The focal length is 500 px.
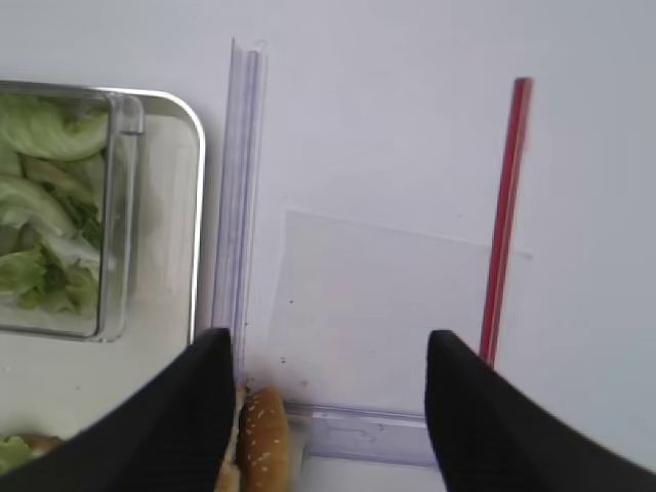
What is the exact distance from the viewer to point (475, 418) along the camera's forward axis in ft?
0.28

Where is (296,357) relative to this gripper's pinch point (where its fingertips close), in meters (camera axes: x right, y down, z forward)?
(-0.022, 0.050, 0.207)

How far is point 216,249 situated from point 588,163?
238mm

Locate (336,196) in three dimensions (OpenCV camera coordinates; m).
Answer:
(0.004, -0.022, 0.316)

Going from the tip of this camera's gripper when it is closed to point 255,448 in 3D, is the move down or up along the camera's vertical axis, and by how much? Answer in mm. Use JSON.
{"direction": "down", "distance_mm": 80}

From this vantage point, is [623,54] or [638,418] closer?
[623,54]

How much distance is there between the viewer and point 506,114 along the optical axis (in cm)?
30.8

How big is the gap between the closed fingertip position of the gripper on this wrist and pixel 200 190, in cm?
20.5

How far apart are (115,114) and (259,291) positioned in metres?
0.13

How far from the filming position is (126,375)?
32.9 cm

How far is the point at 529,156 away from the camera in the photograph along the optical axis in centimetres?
31.0

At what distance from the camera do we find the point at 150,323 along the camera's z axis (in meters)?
0.33

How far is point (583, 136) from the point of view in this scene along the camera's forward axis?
0.31 m

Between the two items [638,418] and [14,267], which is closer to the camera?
[14,267]

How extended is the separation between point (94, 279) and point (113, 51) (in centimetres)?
13.9

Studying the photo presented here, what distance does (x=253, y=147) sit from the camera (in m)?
0.31

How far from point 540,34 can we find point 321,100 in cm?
13.7

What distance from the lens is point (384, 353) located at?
1.065ft

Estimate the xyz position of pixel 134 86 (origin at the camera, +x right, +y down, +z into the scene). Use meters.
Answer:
(-0.121, -0.089, 0.312)

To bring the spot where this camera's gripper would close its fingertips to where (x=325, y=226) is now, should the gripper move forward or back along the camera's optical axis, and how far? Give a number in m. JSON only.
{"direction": "forward", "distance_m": 0.198}

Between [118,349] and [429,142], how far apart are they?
240 millimetres

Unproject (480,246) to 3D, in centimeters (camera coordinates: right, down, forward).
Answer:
(9.4, 1.0, 31.6)

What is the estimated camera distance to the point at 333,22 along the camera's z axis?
1.000ft

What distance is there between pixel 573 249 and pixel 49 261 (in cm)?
31.7

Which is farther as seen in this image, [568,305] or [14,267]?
[568,305]
